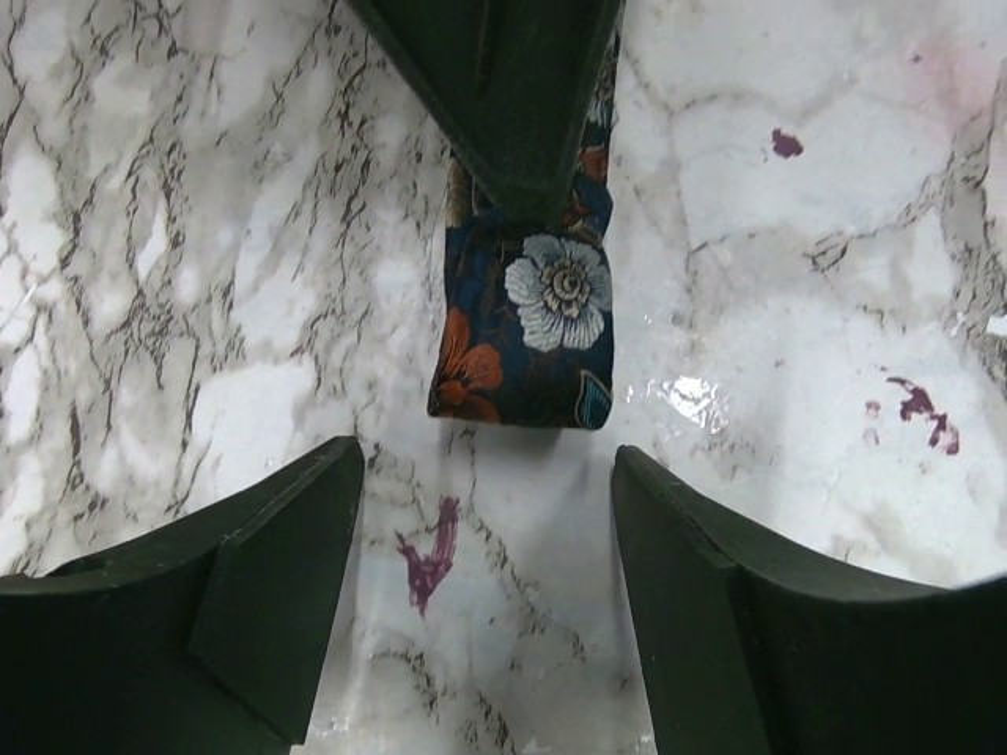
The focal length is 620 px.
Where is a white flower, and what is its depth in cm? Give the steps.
Location: (557, 283)
Endpoints: (509, 293), (611, 293)
Span in the image = 611 - 509 = 102 px
Actual span ~ 2.0 cm
Depth = focal length * actual span / span in the image = 620 * 2.0 / 102 = 12.2 cm
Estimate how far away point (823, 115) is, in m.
0.17
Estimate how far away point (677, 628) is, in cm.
8.9
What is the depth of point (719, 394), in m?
0.16
